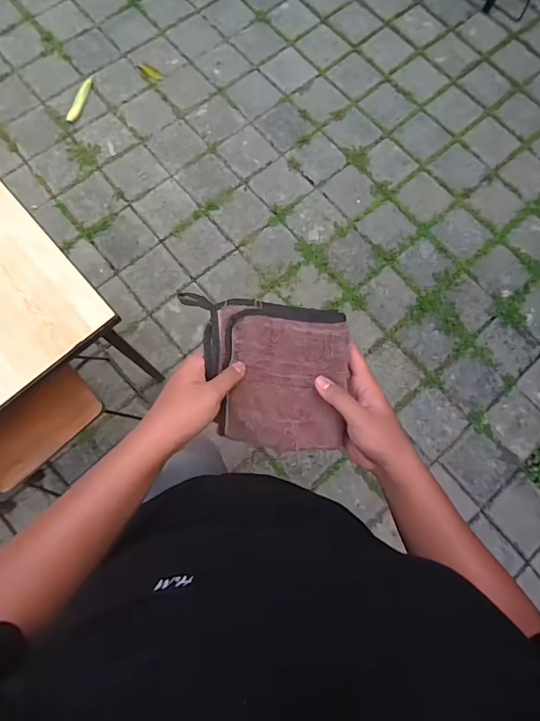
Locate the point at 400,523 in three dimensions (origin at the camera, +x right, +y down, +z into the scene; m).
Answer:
(0.139, 0.173, 0.478)

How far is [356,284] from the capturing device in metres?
1.695

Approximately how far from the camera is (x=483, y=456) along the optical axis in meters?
1.597

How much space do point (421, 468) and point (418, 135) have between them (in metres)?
1.872

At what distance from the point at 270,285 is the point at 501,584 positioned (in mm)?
1369

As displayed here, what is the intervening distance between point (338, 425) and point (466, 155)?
6.002 feet

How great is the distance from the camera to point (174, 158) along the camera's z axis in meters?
1.827

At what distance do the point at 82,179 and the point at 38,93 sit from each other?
1.685 feet

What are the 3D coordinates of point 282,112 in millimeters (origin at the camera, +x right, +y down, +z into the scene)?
(52, -1111, 1888)

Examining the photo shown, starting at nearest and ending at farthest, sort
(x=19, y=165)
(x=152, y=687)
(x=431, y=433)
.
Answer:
(x=152, y=687) < (x=431, y=433) < (x=19, y=165)

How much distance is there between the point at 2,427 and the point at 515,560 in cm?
160.9

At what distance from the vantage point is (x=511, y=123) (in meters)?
1.896

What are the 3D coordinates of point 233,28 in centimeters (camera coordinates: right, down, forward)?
(-17.6, -158.5, 199.5)

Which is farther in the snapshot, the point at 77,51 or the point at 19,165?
the point at 77,51

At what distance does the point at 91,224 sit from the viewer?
169.4 cm

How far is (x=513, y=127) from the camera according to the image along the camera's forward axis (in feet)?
6.214

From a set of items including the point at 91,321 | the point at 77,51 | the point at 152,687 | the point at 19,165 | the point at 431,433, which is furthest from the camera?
the point at 77,51

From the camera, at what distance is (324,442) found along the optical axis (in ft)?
1.613

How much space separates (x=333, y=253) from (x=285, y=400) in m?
1.340

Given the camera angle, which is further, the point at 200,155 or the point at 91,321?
the point at 200,155

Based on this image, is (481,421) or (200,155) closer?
(481,421)

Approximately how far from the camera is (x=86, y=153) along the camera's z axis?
1786mm

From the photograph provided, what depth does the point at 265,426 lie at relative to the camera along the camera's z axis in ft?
1.604
